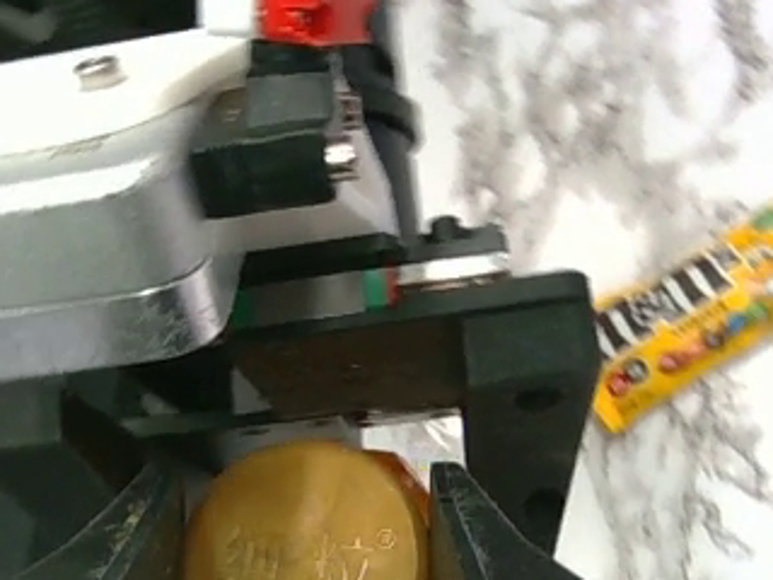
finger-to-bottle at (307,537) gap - 11 mm
